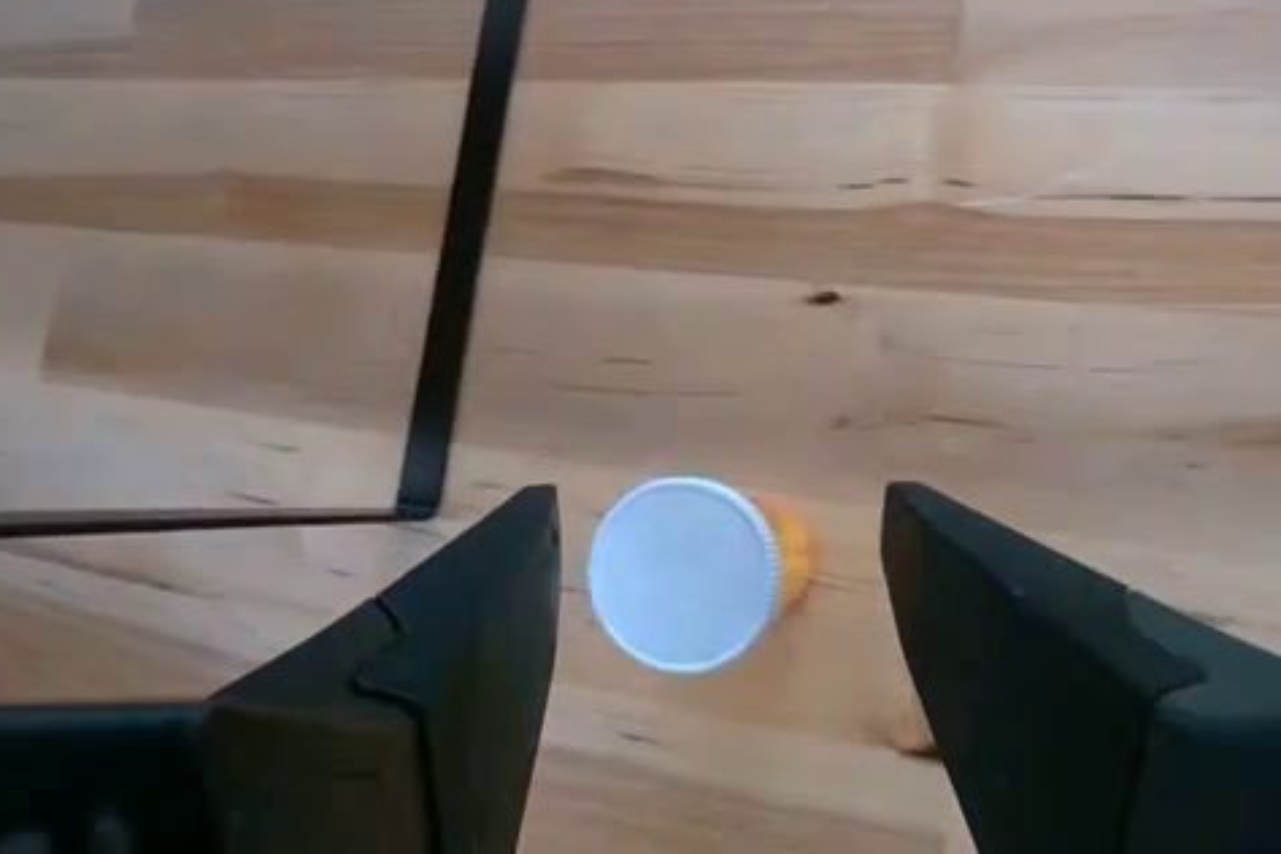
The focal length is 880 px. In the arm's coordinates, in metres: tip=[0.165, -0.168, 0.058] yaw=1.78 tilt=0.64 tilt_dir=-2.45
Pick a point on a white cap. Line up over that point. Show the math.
White cap: at (685, 571)
Going straight down, the gripper lands at: (753, 520)
Gap right in the image ≈ -0.009 m
Gap up in the image ≈ -0.006 m
Image right, in the arm's axes = (cos(yaw), sin(yaw)) = (cos(1.78), sin(1.78)) = (-0.208, 0.978)
Image up, in the arm's axes = (-sin(yaw), cos(yaw)) = (-0.978, -0.208)
Move = gap right × image right + gap up × image up = -0.009 × (-0.208, 0.978) + (-0.006) × (-0.978, -0.208) = (0.008, -0.008) m
Target = tip + move = (0.165, -0.168) + (0.008, -0.008) = (0.173, -0.176) m
Distance to move = √(0.008² + (-0.008)²) = 0.011 m
Lined up before the move (within 0.02 m)? 0.011 < 0.02, so yes
